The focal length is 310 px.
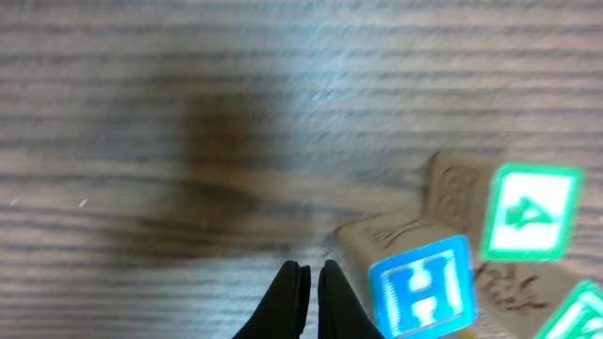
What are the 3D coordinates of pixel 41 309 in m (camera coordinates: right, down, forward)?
(-0.086, 0.046, 0.100)

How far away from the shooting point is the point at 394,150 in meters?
0.111

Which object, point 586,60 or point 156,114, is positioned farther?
point 586,60

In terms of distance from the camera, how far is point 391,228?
0.340 ft

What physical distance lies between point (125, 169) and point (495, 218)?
0.113 m

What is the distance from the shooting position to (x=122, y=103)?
9.3 cm

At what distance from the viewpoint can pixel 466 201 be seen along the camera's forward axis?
0.095 m

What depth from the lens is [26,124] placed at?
9.0 centimetres

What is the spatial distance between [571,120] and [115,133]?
16.9cm

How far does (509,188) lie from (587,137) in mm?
72

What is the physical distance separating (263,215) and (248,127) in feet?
0.101

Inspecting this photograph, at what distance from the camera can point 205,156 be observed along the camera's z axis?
10.0 centimetres

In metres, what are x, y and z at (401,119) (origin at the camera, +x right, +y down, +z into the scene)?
(0.036, -0.018, 0.110)

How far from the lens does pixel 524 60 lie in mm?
114

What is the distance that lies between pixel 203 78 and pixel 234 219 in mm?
48

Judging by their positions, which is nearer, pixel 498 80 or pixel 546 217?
pixel 546 217

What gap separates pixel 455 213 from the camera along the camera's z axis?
0.328ft

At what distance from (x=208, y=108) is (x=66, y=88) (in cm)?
4.1

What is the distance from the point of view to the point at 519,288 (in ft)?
0.359

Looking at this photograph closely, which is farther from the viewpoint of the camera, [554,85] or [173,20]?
[554,85]

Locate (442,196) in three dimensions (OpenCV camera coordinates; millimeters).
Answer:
(49, 9, 107)
